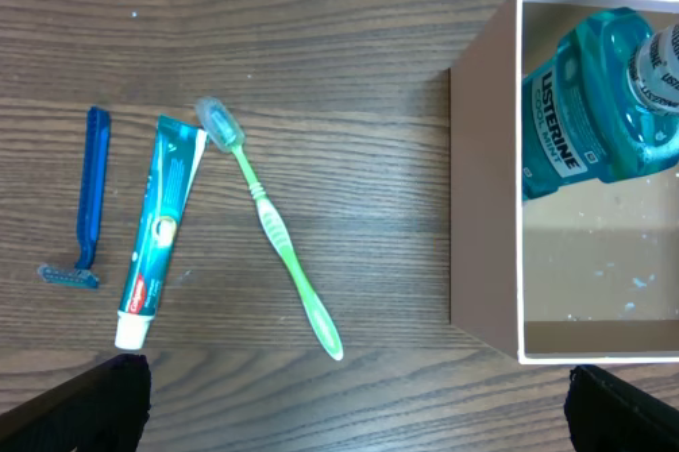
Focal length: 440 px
After going 8 cm forward, am I still short of the bottle at <612, 93>? Answer yes or no.
Yes
After going 50 cm forward, am I still short of the green toothbrush at <218, 122>? Answer yes or no.
No
If the end effector should aim straight at the green toothbrush at <218, 122>, what in-plane move is needed, in cm?
It needs 9 cm left and 1 cm up.
How far to the side of the end effector does the bottle at <612, 93> lie, in cm?
11 cm right, more or less.
In the hand cam, gripper up or down to aim squarely at the bottle at <612, 93>?
Should be up.
